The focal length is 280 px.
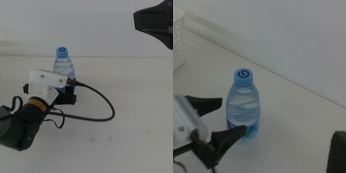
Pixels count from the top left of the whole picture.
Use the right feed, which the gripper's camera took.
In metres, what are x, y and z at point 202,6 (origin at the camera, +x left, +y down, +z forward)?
(0.147, -0.207, 0.709)

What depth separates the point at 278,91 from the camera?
671 mm

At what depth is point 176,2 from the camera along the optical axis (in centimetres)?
76.7

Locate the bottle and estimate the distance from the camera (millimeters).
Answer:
(243,105), 471 millimeters

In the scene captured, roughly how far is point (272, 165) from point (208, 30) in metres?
0.41

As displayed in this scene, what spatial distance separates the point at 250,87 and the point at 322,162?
216 millimetres

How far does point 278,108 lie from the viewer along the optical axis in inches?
25.05

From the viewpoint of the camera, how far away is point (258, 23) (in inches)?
24.87

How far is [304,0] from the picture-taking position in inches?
20.67

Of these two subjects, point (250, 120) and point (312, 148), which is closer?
point (250, 120)

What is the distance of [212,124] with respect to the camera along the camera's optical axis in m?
0.59

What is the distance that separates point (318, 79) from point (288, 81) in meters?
0.09

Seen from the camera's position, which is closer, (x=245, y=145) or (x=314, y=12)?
(x=314, y=12)

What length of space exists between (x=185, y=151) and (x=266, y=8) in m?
0.34

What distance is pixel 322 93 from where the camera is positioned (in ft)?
2.15

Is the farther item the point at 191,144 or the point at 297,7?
the point at 297,7

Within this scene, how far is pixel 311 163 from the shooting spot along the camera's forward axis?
54.9 cm

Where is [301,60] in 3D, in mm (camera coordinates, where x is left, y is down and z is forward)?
(-90, -56, 629)
